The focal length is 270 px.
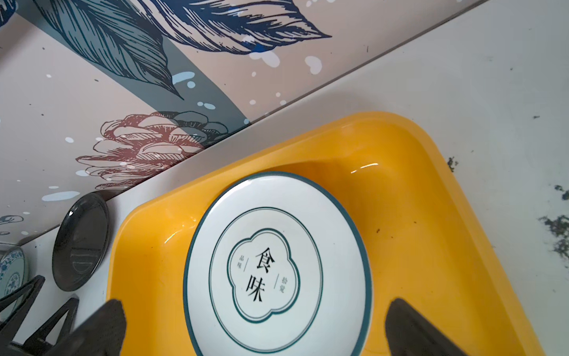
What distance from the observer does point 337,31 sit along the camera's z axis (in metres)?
0.297

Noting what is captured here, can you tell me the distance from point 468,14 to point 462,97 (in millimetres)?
94

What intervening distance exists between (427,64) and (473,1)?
8.8 cm

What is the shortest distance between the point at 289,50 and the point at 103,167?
0.337 meters

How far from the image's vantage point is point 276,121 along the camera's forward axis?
14.00 inches

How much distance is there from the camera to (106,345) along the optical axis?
3.18 inches

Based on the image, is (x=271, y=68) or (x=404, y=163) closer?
(x=404, y=163)

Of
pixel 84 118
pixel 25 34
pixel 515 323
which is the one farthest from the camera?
pixel 84 118

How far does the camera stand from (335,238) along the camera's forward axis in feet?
0.797

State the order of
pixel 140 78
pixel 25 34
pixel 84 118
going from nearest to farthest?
pixel 25 34 → pixel 140 78 → pixel 84 118

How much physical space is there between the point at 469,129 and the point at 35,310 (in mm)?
702

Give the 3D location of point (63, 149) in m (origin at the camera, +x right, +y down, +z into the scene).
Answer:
(-0.317, -0.038, 0.346)

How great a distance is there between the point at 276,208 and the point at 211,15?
0.625 feet

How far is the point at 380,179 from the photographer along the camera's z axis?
0.912 ft

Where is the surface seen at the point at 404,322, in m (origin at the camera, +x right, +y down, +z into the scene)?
(0.037, 0.042, 0.091)

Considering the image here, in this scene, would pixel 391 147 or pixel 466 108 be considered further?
pixel 466 108

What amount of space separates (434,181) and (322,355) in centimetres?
15.2

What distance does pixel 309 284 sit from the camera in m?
0.246

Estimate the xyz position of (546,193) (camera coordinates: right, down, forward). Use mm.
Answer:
(202, 10, 232)

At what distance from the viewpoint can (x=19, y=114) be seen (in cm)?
28.0

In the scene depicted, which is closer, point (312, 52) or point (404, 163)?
point (404, 163)

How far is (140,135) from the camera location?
360 millimetres

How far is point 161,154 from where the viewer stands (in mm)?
405
